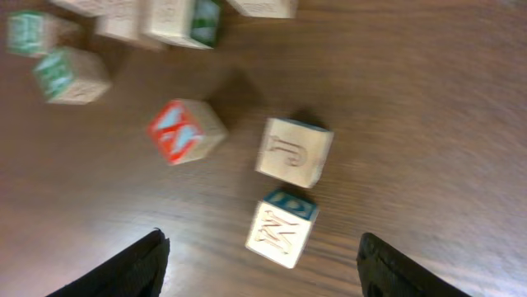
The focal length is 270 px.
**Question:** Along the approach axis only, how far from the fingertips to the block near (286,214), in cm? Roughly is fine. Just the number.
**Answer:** 5

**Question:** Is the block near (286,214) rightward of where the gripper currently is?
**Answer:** yes

